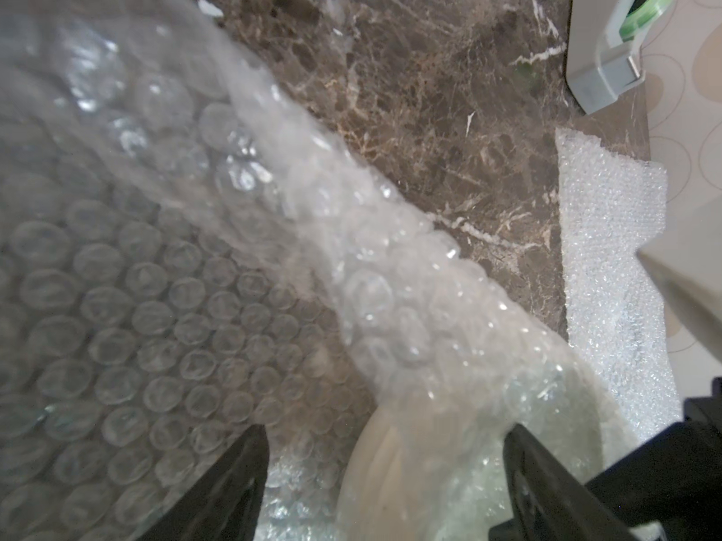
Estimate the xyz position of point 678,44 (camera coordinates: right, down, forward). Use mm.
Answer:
(448, -299, 393)

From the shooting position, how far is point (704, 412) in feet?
0.29

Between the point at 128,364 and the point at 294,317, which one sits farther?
the point at 294,317

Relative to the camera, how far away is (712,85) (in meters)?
0.38

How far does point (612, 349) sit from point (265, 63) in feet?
1.18

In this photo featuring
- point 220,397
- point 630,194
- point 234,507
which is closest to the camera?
point 234,507

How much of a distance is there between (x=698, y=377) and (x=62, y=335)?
2.354 ft

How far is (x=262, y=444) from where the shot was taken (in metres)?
0.10

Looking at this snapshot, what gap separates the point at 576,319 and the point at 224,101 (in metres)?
0.28

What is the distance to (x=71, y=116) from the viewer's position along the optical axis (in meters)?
0.09

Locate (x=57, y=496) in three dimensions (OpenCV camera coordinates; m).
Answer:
(-0.077, 0.054, 0.083)

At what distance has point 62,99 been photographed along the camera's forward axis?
0.09m

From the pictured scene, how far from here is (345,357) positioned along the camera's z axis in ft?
0.42

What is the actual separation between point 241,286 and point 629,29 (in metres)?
0.35

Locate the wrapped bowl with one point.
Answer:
[391, 487]

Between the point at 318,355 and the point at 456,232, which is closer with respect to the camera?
the point at 318,355

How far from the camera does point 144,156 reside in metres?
0.09

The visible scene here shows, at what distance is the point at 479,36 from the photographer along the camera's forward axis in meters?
0.18
